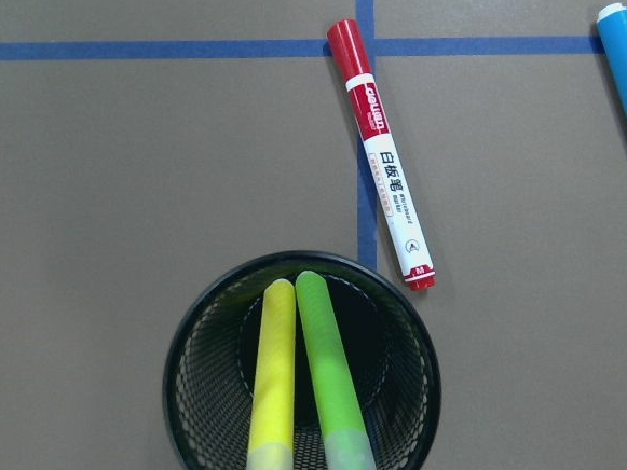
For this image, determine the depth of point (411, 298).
~25.7 cm
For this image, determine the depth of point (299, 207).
~26.3 cm
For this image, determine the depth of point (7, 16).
~27.9 cm
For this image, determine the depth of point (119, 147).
~26.9 cm
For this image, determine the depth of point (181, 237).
~26.3 cm
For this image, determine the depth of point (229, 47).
~27.3 cm
